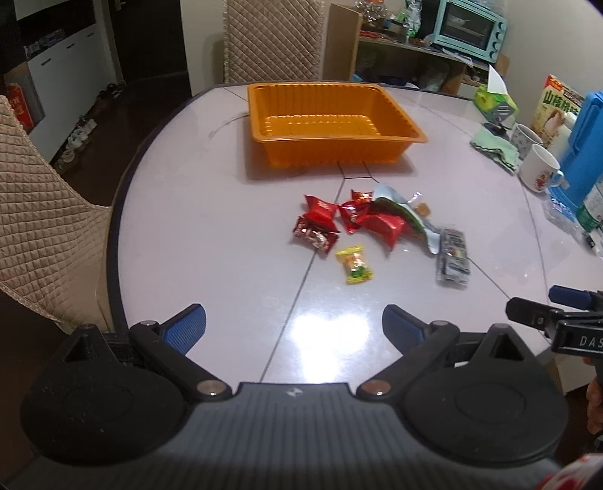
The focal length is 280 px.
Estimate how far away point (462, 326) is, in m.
0.284
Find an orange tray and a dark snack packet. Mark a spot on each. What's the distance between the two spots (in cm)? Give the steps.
Orange tray: pixel (304, 123), depth ≈ 51.6 cm
Dark snack packet: pixel (321, 239), depth ≈ 33.1 cm
Gap across the image ≈ 22.5 cm
Depth gap = 51.6 - 33.1 = 18.5 cm
Total distance = √(gap across the image² + depth gap²) = √(22.5² + 18.5²) = 29.1 cm
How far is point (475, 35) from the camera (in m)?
0.924
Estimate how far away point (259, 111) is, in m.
0.472
